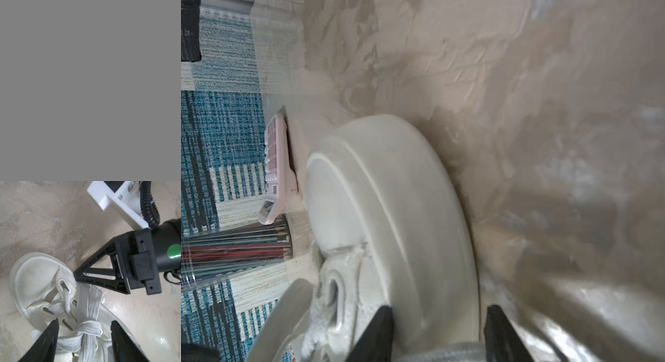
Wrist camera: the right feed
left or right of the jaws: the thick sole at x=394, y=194 left
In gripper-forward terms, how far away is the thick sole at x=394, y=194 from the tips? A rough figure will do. 1 inch
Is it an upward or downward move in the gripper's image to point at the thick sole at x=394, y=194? up
